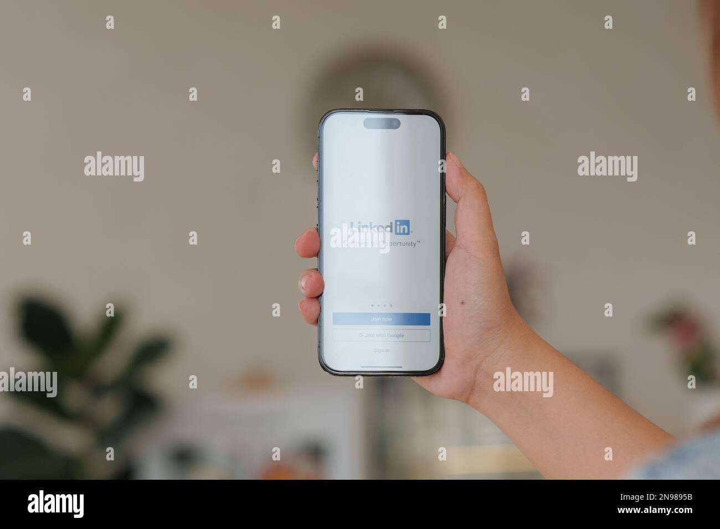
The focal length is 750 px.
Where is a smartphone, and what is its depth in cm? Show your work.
Location: (380, 242)
Edges: (380, 110), (380, 374)
Size in pixels = 374 - 110 = 264 px
Actual size ≈ 14.7 cm
Distance from the camera = focal length * actual size / size in pixels = 750 * 14.7 / 264 = 41.8 cm
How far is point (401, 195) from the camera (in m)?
0.421
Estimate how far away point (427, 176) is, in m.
0.421
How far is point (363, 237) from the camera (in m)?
0.421
